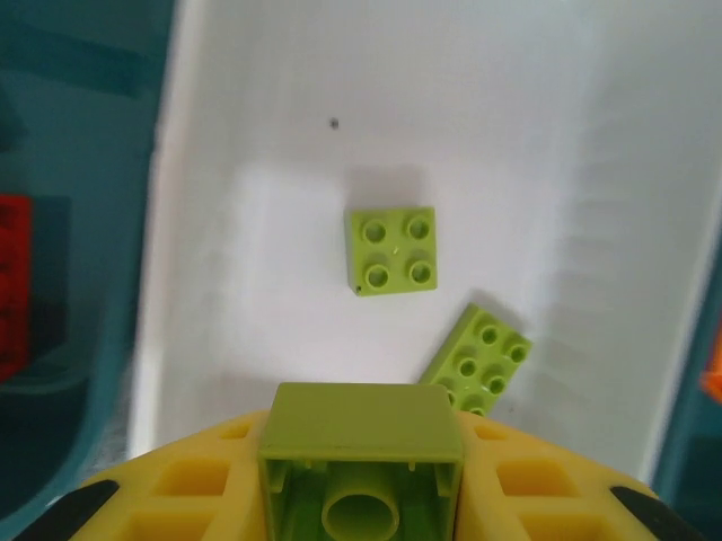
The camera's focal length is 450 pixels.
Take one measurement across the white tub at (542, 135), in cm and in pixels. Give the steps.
Actual size ≈ 16.4 cm
Edge pixels: (148, 214), (712, 242)
Apparent size = √((712 - 148)² + (242 - 214)²) = 565 px
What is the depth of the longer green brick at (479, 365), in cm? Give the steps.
Actual size ≈ 3.1 cm
Edge pixels: (444, 342), (506, 383)
Apparent size = √((506 - 444)² + (383 - 342)²) = 74 px
Depth = focal length · actual size / apparent size = 450 · 3.1 / 74 = 18.9 cm
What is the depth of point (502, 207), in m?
0.190
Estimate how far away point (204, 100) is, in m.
0.137
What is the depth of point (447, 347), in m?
0.188
